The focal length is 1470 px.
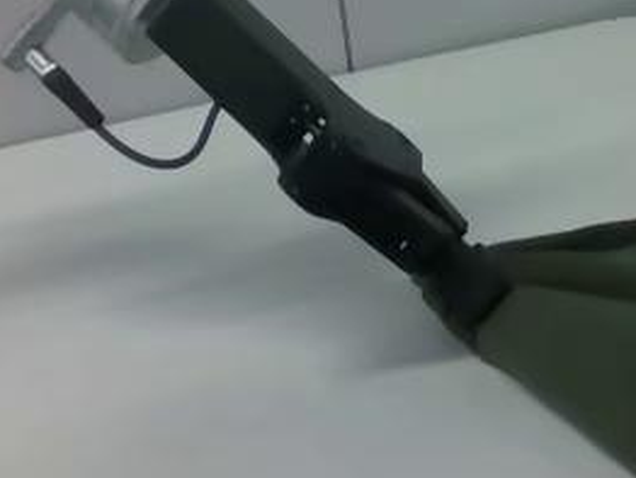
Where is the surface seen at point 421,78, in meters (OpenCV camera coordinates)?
(0.060, -0.094, 0.858)

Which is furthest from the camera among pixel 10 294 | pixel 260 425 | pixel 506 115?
pixel 506 115

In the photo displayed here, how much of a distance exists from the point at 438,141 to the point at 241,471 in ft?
1.045

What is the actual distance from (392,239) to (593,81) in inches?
12.87

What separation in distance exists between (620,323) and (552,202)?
154mm

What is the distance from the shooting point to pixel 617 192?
630 millimetres

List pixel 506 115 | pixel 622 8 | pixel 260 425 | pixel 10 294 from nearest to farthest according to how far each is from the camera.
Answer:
pixel 260 425 < pixel 10 294 < pixel 506 115 < pixel 622 8

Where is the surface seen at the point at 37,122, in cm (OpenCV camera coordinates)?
(-15.6, -6.6, 84.4)

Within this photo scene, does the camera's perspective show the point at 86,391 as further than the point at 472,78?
No

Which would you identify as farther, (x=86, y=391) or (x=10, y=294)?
(x=10, y=294)

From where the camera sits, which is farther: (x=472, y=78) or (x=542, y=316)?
(x=472, y=78)

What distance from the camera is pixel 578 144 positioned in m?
0.701

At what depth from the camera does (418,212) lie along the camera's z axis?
1.694 feet

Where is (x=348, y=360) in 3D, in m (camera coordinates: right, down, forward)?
(0.011, 0.042, 0.517)

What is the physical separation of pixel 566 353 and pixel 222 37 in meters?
0.163

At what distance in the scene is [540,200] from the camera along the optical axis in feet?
2.086

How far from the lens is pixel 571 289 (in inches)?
20.30

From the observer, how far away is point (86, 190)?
74.6 centimetres

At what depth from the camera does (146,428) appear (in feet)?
1.620

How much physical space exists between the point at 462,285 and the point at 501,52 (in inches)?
16.09

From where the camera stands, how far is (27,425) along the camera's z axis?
510mm

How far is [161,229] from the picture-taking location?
26.58 inches

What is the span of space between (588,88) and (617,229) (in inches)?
9.47
